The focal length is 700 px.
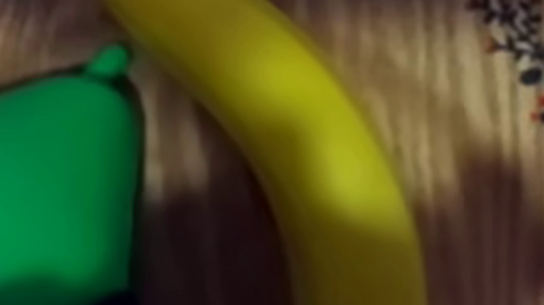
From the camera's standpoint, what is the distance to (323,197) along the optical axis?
15.1 centimetres

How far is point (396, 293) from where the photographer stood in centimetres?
15.2

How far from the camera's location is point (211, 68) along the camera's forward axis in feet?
0.51

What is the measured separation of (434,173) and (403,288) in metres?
0.04

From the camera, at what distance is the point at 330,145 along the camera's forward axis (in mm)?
151

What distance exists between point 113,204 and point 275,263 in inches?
2.55

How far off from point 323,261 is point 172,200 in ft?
0.16

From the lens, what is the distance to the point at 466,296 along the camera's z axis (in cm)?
18.6

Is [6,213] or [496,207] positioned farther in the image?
[496,207]

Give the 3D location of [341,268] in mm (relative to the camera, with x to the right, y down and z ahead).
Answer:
(15, 26, 152)

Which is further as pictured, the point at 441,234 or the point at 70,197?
the point at 441,234

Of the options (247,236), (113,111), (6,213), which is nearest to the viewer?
(6,213)

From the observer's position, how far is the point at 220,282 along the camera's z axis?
182 millimetres

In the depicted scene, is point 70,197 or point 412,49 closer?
point 70,197

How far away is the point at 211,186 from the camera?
18.2 cm

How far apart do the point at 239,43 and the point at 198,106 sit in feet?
0.11

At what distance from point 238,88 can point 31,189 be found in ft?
0.17

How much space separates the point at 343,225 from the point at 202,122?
0.05 metres

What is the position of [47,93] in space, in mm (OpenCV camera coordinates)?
(-47, -12, 140)

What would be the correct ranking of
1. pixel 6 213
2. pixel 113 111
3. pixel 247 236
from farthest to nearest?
pixel 247 236 > pixel 113 111 > pixel 6 213

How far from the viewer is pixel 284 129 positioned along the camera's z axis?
15.3 centimetres

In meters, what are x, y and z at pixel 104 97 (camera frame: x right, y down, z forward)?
(-0.038, -0.012, 0.152)

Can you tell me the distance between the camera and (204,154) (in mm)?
182
